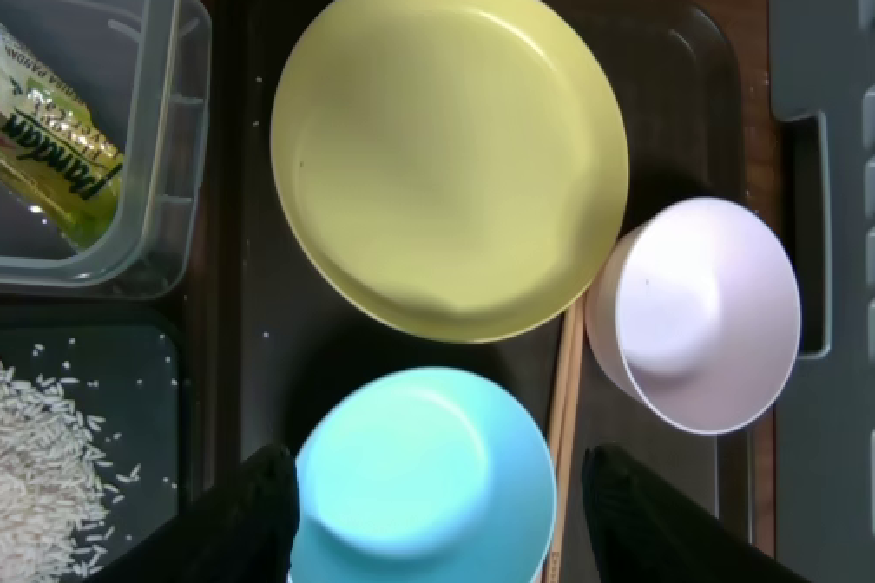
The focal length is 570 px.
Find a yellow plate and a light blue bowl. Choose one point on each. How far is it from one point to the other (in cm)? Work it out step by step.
Yellow plate: pixel (450, 151), depth ~ 29.2 cm
Light blue bowl: pixel (426, 479), depth ~ 27.8 cm
Gap in the image plane ~ 16.5 cm
Depth gap = 29.2 - 27.8 = 1.4 cm
Straight-line distance = sqrt(gap in the image plane**2 + depth gap**2) = sqrt(16.5**2 + 1.4**2) = 16.6 cm
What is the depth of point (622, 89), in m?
0.330
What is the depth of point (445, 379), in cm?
25.4
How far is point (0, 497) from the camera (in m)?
0.218
